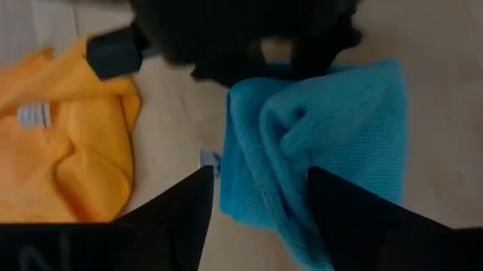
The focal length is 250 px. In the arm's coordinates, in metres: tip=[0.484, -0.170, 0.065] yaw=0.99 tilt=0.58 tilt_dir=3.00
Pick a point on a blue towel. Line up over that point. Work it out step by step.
Blue towel: pixel (324, 121)
Where the gripper would land: (265, 180)
Gap right in the image ≈ 0.026 m
Gap up in the image ≈ 0.026 m
Image right, in the arm's axes = (cos(yaw), sin(yaw)) = (cos(0.99), sin(0.99)) = (0.549, 0.836)
Image up, in the arm's axes = (-sin(yaw), cos(yaw)) = (-0.836, 0.549)
Move = gap right · image right + gap up · image up = 0.026 · (0.549, 0.836) + 0.026 · (-0.836, 0.549) = (-0.007, 0.036) m
Goal = tip + move = (0.484, -0.170) + (-0.007, 0.036) = (0.477, -0.134) m
Distance to move = √((-0.007)² + 0.036²) = 0.037 m
Already lined up (within 0.02 m)? 0.037 ≥ 0.02, so no
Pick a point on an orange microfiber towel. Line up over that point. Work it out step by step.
Orange microfiber towel: pixel (66, 160)
Where the gripper would land: (265, 180)
Gap right in the image ≈ -0.159 m
Gap up in the image ≈ 0.015 m
Image right, in the arm's axes = (cos(yaw), sin(yaw)) = (cos(0.99), sin(0.99)) = (0.549, 0.836)
Image up, in the arm's axes = (-sin(yaw), cos(yaw)) = (-0.836, 0.549)
Move = gap right · image right + gap up · image up = -0.159 · (0.549, 0.836) + 0.015 · (-0.836, 0.549) = (-0.100, -0.125) m
Goal = tip + move = (0.484, -0.170) + (-0.100, -0.125) = (0.384, -0.295) m
Distance to move = √((-0.100)² + (-0.125)²) = 0.160 m
Already lined up (within 0.02 m)? 0.160 ≥ 0.02, so no
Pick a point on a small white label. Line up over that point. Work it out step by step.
Small white label: pixel (34, 112)
Where the gripper would land: (265, 180)
Gap right in the image ≈ -0.190 m
Gap up in the image ≈ 0.053 m
Image right, in the arm's axes = (cos(yaw), sin(yaw)) = (cos(0.99), sin(0.99)) = (0.549, 0.836)
Image up, in the arm's axes = (-sin(yaw), cos(yaw)) = (-0.836, 0.549)
Move = gap right · image right + gap up · image up = -0.190 · (0.549, 0.836) + 0.053 · (-0.836, 0.549) = (-0.149, -0.130) m
Goal = tip + move = (0.484, -0.170) + (-0.149, -0.130) = (0.335, -0.300) m
Distance to move = √((-0.149)² + (-0.130)²) = 0.198 m
Already lined up (within 0.02 m)? 0.198 ≥ 0.02, so no
